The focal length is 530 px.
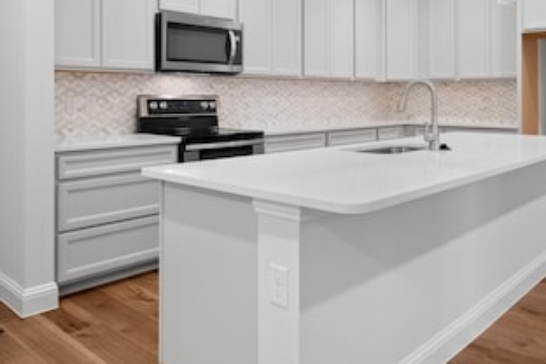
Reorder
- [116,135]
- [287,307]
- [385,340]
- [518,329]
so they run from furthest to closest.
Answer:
[116,135] > [518,329] > [385,340] > [287,307]

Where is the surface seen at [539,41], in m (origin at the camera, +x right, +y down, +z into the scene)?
(2.81, -1.48, 5.24)

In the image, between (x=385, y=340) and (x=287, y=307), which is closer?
(x=287, y=307)

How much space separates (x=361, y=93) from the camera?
6.19 m

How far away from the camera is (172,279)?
84.2 inches

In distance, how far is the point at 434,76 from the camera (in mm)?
5705

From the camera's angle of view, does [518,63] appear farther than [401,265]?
Yes

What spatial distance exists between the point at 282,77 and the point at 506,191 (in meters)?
2.65

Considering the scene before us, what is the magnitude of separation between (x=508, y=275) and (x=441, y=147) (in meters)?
0.80

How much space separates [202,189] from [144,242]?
1.75 metres

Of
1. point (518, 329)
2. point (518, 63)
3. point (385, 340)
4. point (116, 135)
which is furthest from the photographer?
point (518, 63)

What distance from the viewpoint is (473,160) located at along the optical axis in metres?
2.29

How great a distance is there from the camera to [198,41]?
4000 millimetres

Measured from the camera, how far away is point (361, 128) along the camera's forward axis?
536 centimetres

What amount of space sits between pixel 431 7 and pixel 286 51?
1998mm

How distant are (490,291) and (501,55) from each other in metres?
3.25

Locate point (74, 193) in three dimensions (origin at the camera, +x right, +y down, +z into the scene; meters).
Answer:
(-1.14, 0.05, 3.18)

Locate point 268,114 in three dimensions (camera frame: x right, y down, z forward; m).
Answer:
(-0.03, -0.67, 5.12)

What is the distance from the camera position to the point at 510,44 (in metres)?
5.06

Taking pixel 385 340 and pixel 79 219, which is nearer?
pixel 385 340

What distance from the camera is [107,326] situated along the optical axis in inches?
112

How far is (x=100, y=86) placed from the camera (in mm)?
3890

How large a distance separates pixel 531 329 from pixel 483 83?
11.9 ft
